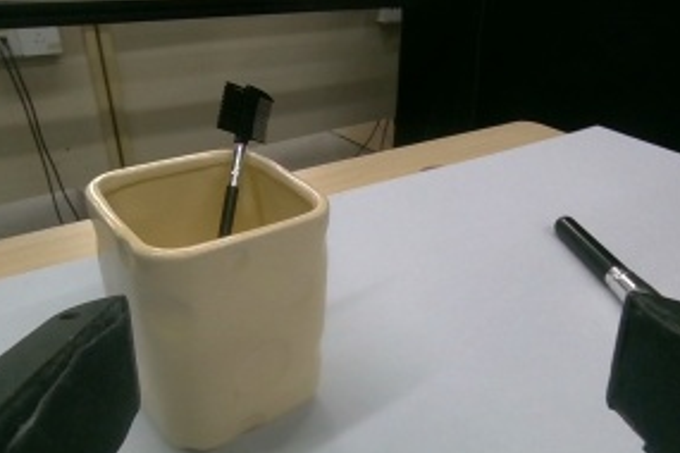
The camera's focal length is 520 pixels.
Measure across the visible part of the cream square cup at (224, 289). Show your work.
Physical span ≈ 12.7 cm
Endpoints: (198, 156), (252, 427)
Span in the image = √((252 − 198)² + (427 − 156)²) = 276 px
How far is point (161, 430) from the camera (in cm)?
23.5
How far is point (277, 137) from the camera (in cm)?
173.7
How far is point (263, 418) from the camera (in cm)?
24.0
